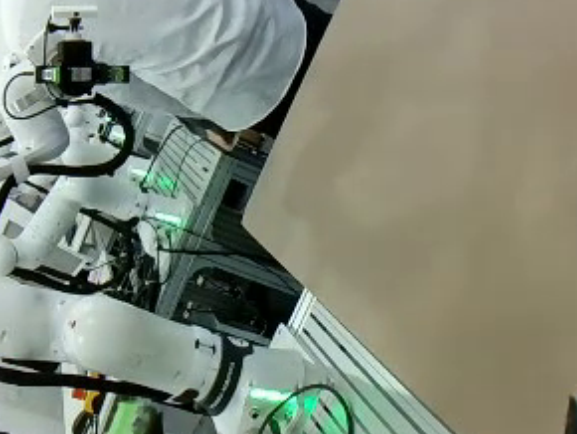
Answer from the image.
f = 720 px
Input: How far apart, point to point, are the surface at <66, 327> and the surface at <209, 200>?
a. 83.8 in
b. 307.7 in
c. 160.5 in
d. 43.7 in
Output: d
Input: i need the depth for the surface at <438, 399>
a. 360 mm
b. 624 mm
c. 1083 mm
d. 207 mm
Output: b
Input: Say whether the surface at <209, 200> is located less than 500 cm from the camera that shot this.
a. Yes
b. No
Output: a
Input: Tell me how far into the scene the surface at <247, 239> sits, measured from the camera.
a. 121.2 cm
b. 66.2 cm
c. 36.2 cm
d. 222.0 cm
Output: d
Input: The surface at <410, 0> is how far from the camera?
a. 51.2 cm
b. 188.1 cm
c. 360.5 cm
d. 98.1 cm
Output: d
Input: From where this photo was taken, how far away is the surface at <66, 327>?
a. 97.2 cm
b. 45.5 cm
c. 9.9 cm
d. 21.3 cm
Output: a
